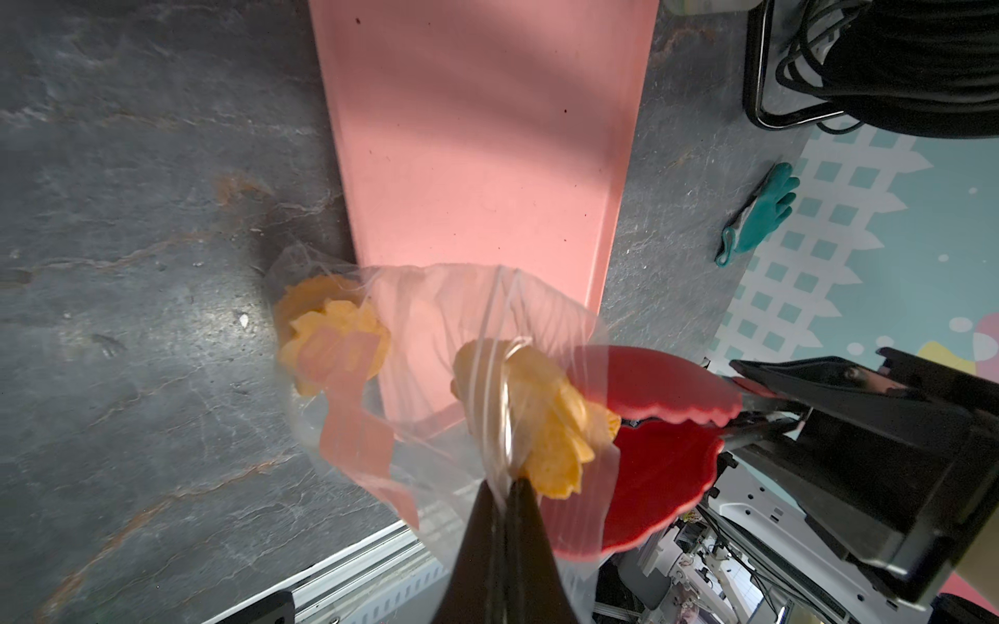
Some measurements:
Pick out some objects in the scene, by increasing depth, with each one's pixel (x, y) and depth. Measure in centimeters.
pink tray: [488, 132], 20.3 cm
teal glove: [771, 207], 55.8 cm

